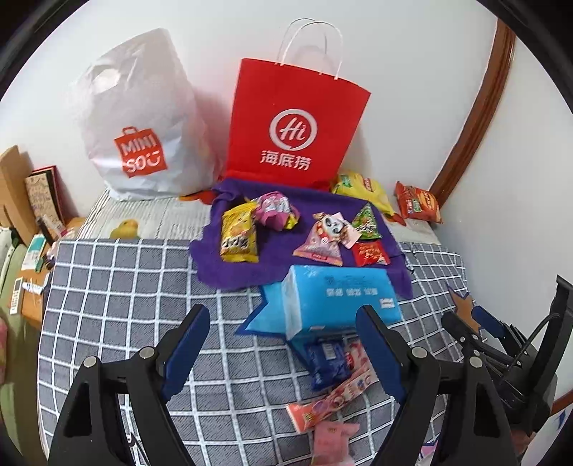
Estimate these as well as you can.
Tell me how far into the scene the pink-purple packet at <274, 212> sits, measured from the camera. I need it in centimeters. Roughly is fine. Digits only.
32
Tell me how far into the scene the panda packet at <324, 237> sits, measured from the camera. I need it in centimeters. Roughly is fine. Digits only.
34
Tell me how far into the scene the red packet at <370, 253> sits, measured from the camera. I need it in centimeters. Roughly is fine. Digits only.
38
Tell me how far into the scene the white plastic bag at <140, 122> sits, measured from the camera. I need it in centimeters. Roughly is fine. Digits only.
24
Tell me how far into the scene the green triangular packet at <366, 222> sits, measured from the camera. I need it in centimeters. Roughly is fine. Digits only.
41
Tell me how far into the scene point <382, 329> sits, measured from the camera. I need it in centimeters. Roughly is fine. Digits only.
9
